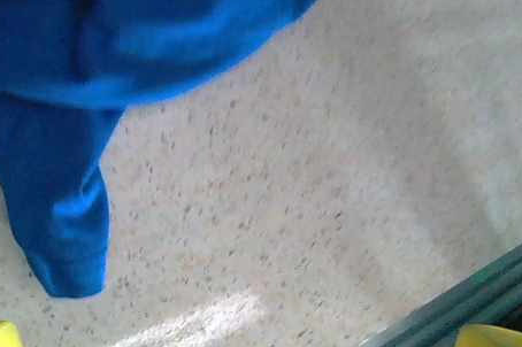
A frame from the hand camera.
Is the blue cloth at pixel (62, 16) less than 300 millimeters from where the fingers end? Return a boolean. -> True
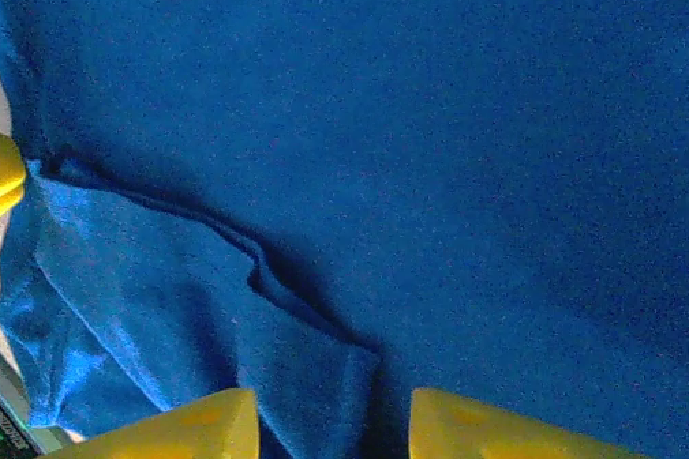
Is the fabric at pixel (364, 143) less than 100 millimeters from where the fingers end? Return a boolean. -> True
